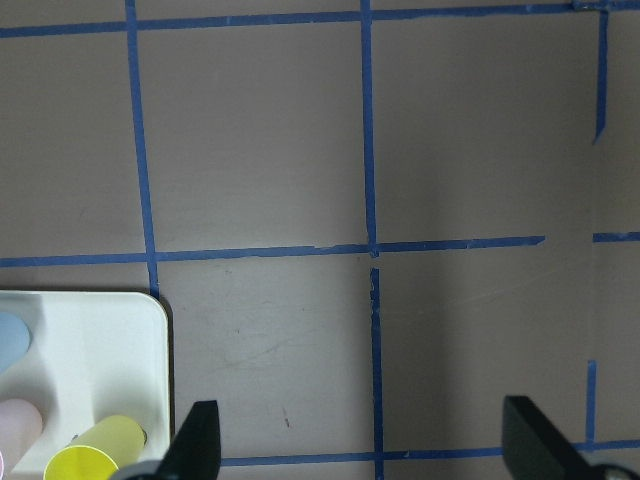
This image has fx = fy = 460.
What distance lies between the yellow cup and the tips of the gripper (metres)? No need to be exact. Number only.
Answer:
0.40
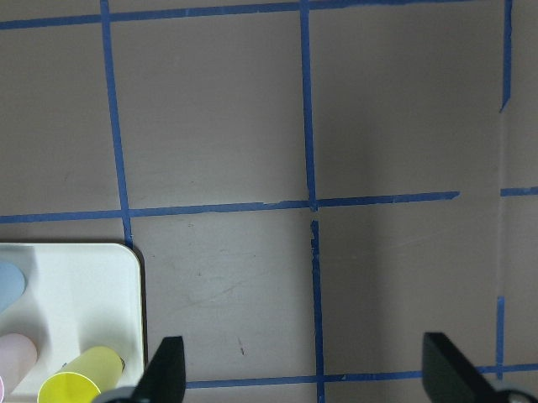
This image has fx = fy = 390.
What distance lies between the yellow cup and the tips of the gripper (metres)? No need to be exact. Number only.
Answer:
0.39
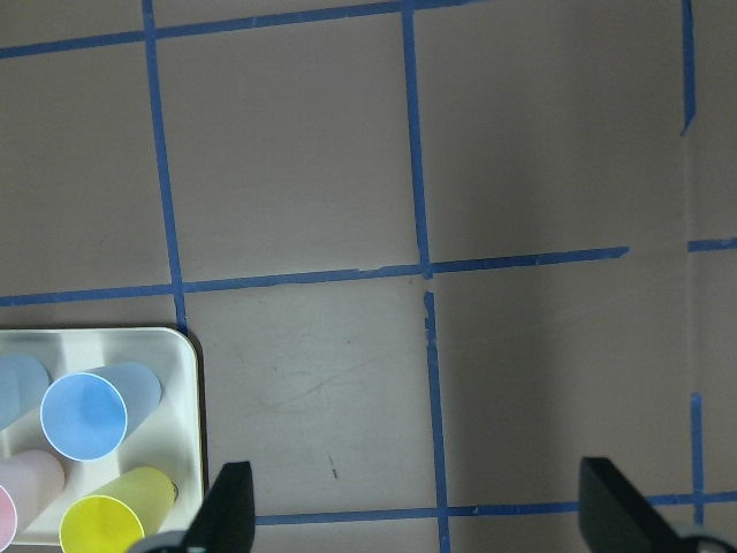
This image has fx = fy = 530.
What distance lies between the yellow cup and the tips of the gripper (metres)? No need to be exact. Number only.
Answer:
0.45
